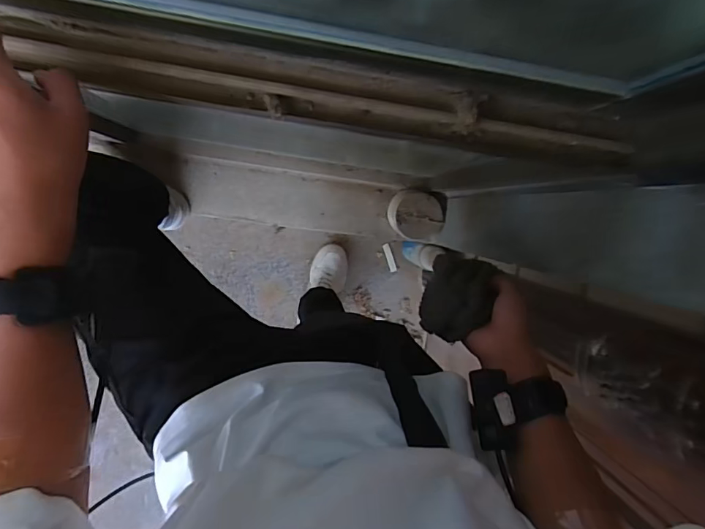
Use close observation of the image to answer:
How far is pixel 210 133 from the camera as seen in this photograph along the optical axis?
96.1cm

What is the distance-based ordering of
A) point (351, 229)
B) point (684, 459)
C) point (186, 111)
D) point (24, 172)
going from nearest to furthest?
point (24, 172) < point (684, 459) < point (186, 111) < point (351, 229)

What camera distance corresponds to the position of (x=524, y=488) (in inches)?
16.29

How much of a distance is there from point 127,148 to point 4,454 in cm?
74.9

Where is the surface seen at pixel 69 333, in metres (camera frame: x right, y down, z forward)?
(-0.195, 0.048, 0.319)

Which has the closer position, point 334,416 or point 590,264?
point 334,416

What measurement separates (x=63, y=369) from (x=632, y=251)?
48.0 centimetres

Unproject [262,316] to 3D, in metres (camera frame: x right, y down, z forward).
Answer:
(-0.256, 0.146, 1.314)

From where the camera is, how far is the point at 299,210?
1.02m

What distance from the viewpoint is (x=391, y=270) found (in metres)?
1.38

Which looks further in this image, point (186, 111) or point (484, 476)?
point (186, 111)

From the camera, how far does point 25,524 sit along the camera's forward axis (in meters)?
0.26

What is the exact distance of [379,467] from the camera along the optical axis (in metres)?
0.35

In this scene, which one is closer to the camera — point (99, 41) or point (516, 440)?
point (99, 41)

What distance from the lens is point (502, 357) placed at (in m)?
0.47

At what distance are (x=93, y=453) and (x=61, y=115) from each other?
51.9 cm

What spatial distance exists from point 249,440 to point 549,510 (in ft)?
0.87

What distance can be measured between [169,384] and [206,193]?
2.000 feet

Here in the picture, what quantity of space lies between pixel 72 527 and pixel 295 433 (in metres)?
0.17

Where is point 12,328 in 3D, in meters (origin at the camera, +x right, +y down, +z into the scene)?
(-0.211, 0.040, 0.288)

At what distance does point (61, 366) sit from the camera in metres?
0.31

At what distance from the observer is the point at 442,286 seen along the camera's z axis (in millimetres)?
551

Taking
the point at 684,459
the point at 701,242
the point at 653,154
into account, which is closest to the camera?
the point at 701,242
